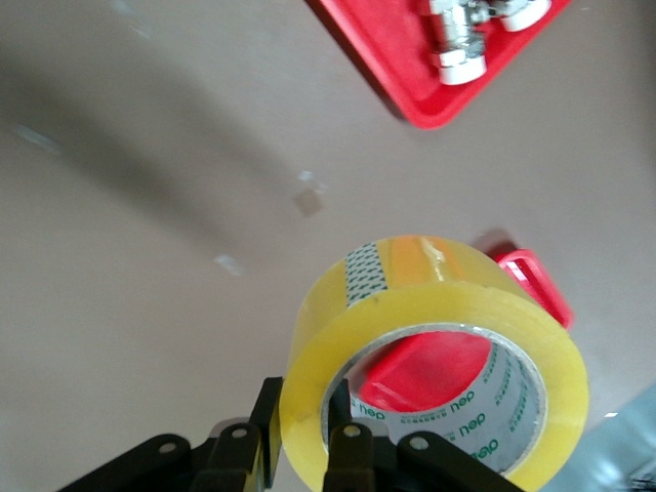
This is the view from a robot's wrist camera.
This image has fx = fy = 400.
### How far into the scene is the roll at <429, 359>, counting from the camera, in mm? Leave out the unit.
646

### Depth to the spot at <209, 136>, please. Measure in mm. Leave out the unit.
378

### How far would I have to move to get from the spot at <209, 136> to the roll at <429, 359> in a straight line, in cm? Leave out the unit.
48.0

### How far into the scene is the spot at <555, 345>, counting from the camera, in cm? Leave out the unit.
12.8

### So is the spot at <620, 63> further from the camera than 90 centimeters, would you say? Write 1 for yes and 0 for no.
0

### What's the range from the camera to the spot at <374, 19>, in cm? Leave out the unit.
36.9

